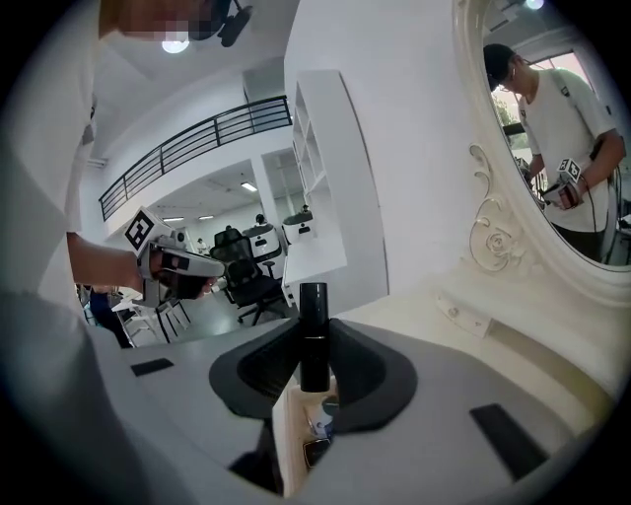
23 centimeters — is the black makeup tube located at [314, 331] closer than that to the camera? Yes
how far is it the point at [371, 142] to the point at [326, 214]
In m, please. About 0.85 meters
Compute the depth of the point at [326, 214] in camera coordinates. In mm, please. About 1436 millimeters
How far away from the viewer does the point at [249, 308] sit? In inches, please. About 81 inches
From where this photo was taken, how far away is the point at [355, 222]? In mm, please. About 771 millimeters
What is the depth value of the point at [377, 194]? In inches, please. About 30 inches
